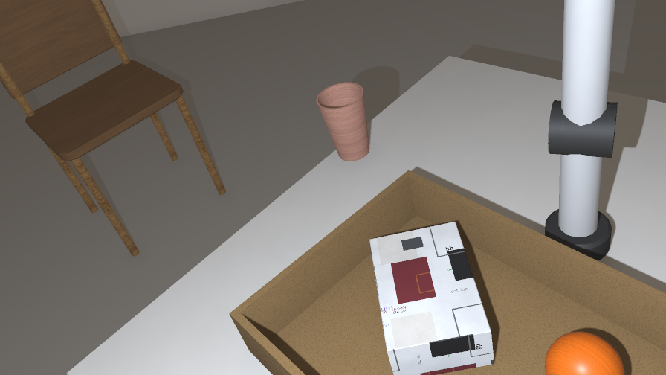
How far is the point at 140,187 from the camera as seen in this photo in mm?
2379

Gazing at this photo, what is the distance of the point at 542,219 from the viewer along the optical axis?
0.773 metres

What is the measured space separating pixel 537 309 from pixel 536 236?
0.085 metres

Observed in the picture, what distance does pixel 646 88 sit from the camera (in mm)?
2123

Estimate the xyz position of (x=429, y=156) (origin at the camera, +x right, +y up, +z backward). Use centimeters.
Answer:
(15.0, 4.8, -92.3)

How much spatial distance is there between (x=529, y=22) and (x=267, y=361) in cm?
240.8

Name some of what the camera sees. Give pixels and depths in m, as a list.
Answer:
- box (430,303): 0.635 m
- cup (346,119): 0.896 m

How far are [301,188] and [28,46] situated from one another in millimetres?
1476

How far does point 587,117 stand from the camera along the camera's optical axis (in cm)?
58.6

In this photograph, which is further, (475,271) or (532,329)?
(475,271)

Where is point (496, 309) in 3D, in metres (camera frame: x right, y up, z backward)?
(0.189, -0.140, -0.682)

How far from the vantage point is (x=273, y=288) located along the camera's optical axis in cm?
69.1

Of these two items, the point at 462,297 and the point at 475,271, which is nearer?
the point at 462,297

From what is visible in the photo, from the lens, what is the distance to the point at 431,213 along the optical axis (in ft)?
2.602

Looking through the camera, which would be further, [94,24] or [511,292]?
[94,24]

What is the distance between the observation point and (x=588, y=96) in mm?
573

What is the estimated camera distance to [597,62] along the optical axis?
0.551 m

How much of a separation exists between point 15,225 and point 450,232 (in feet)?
7.188
